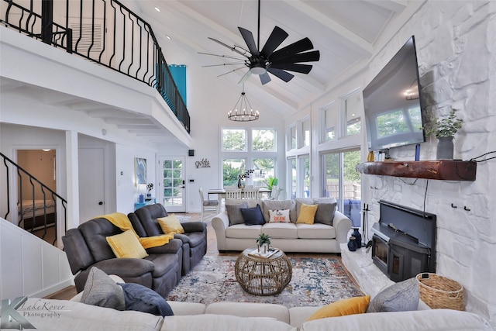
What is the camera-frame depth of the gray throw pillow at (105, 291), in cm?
129.0
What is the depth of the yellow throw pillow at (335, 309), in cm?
126.6
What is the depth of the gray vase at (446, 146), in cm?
194.1
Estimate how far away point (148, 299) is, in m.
1.376
